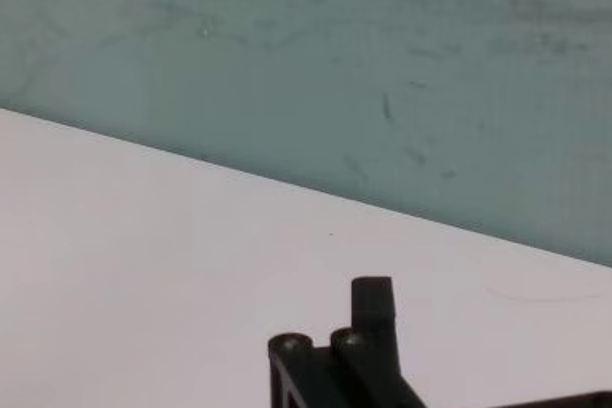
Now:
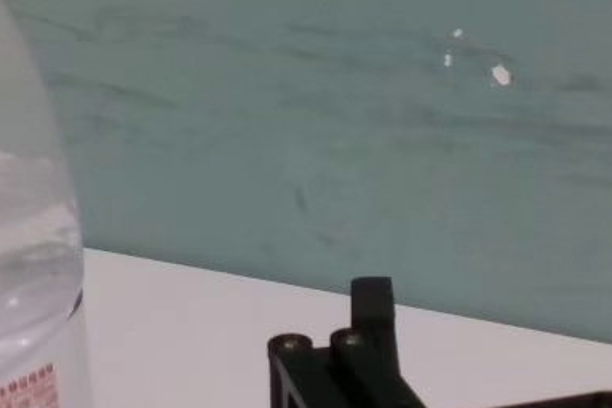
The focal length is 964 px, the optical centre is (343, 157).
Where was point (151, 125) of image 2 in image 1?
[223, 15]
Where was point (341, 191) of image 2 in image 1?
[431, 98]
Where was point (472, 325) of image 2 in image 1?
[582, 270]
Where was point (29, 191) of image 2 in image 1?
out of view
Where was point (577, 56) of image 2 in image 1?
out of view
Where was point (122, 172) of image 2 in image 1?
[195, 68]
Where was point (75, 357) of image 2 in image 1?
out of view
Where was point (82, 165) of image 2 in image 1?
[155, 59]
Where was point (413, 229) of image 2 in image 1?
[515, 149]
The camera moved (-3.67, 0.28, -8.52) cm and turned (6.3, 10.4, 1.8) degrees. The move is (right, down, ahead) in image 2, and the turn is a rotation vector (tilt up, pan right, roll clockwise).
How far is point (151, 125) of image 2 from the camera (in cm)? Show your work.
In image 1: (223, 15)
Lens distortion: small
Corrected for the turn = (223, 15) rotated by (-6.3, -10.4, -1.8) degrees = (38, 125)
Disparity in x = 38 - 151 = -113 px
Pixels from centre = 38 - 343 = -305 px
Depth = (focal length * move right - pixels from centre * move ahead) / disparity = (964 * (-3.67) - (-305) * (-8.52)) / (-113) = (-3537.88 - 2598.6) / (-113) = -6136.48 / (-113) = 54.3 cm
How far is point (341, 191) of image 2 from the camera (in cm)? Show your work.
In image 1: (431, 98)
Lens distortion: small
Corrected for the turn = (431, 98) rotated by (-6.3, -10.4, -1.8) degrees = (255, 204)
Disparity in x = 255 - 341 = -86 px
Pixels from centre = 255 - 343 = -88 px
Depth = (focal length * move right - pixels from centre * move ahead) / disparity = (964 * (-3.67) - (-88) * (-8.52)) / (-86) = (-3537.88 - 749.76) / (-86) = -4287.64 / (-86) = 49.9 cm
